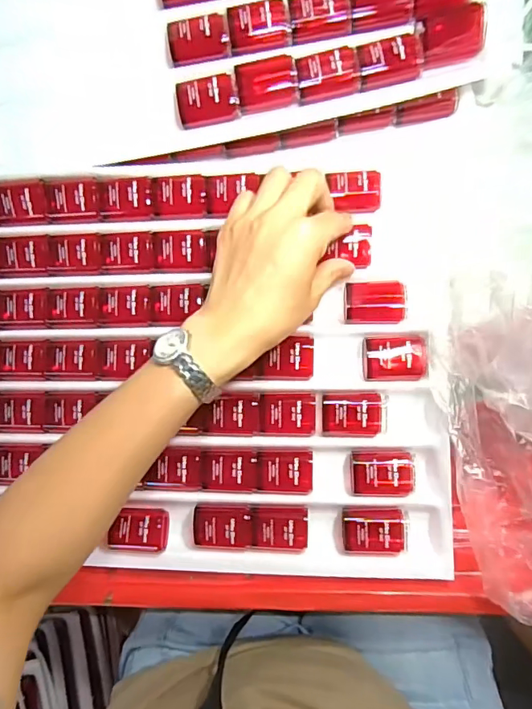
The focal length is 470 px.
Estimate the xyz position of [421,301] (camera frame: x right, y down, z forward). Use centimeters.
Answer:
(10.9, -3.6, 34.5)

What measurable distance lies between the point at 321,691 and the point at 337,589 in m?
0.071

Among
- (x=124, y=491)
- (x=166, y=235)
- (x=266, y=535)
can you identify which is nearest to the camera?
(x=124, y=491)

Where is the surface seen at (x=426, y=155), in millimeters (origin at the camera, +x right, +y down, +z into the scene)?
(115, -142, 362)

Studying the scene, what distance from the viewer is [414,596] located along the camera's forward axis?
33.3cm

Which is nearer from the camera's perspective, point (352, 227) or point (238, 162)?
point (352, 227)

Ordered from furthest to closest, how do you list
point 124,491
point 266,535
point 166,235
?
point 166,235 > point 266,535 > point 124,491

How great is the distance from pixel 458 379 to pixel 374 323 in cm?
7.0

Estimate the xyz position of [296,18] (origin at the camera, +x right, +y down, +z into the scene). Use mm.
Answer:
(21, -234, 354)

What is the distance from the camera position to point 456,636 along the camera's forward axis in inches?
15.27

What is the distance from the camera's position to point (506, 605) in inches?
12.02

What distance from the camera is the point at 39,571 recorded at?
0.248 metres

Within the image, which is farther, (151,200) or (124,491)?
(151,200)

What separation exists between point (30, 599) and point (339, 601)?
215 millimetres

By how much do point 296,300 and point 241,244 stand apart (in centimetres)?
4.9

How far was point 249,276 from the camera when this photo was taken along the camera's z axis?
29.1cm

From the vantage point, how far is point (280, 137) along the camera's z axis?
1.239 feet

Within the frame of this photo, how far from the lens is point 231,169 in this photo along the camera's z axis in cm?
38.0

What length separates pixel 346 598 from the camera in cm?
34.2

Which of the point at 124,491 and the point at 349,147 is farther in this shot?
the point at 349,147

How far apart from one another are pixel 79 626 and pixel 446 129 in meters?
0.632

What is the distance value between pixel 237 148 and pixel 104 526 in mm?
292

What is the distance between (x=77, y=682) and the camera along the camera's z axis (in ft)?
1.695
